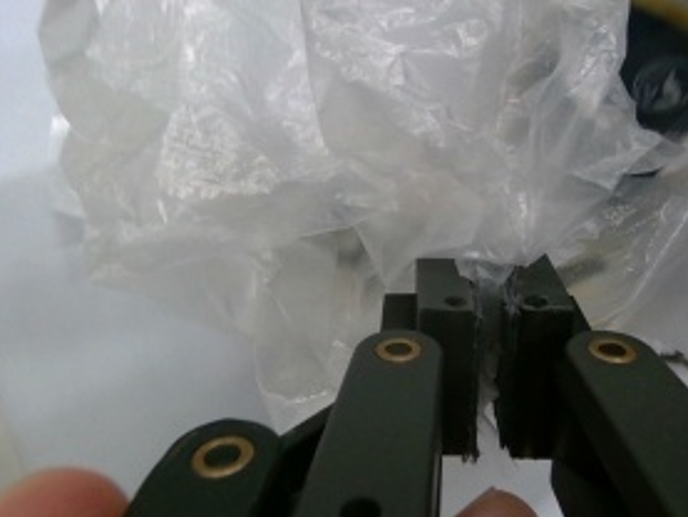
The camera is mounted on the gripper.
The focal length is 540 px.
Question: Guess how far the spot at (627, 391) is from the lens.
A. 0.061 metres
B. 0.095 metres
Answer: A

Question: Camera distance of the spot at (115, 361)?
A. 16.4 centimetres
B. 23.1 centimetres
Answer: A

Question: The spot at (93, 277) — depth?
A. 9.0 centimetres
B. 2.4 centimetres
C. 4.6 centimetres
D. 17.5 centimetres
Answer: D

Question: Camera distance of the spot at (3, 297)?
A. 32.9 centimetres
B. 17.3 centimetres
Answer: B

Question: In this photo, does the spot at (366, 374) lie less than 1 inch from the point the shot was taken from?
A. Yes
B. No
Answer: B

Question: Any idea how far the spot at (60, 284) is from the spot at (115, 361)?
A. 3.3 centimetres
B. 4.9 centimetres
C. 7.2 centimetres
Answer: A

